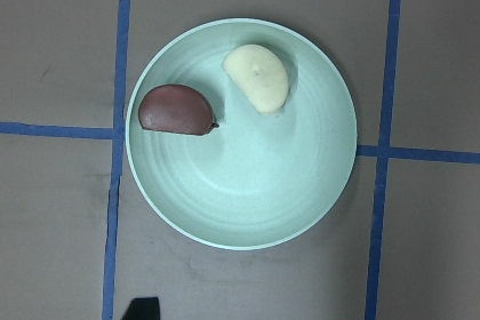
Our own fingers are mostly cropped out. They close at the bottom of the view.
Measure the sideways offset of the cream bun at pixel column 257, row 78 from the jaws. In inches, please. Left by 1.1 inches
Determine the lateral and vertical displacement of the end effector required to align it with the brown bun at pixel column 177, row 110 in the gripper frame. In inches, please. Left by 3.8 inches, up by 1.3 inches
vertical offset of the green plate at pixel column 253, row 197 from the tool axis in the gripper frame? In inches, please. Down by 1.9 inches
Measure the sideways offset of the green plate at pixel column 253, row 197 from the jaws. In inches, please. Left by 1.4 inches
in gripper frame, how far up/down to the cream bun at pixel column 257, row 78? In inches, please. Up by 2.4 inches
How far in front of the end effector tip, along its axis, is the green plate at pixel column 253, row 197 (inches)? 12.4 inches
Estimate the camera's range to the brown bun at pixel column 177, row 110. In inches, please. 17.5 inches
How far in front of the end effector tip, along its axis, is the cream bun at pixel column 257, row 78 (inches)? 11.4 inches
